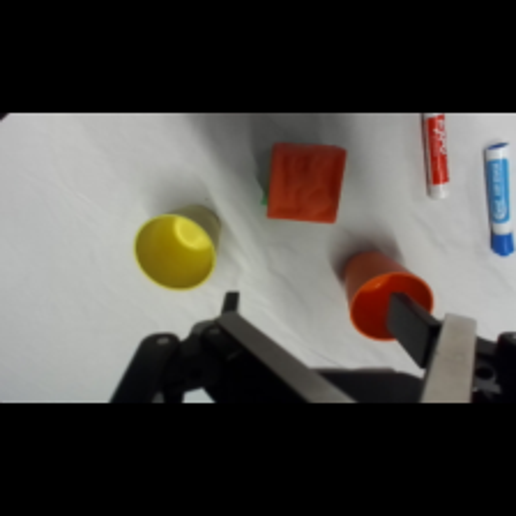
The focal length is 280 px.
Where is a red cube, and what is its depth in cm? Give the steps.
Location: (307, 180)
Endpoints: (303, 219), (309, 145)
Span in pixels = √((309 - 303)² + (219 - 145)²) = 74 px
Physical span ≈ 5.5 cm
Distance = focal length · physical span / span in pixels = 280 · 5.5 / 74 = 20.8 cm
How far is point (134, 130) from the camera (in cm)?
30.2
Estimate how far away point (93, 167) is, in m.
0.32
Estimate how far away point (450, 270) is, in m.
0.34
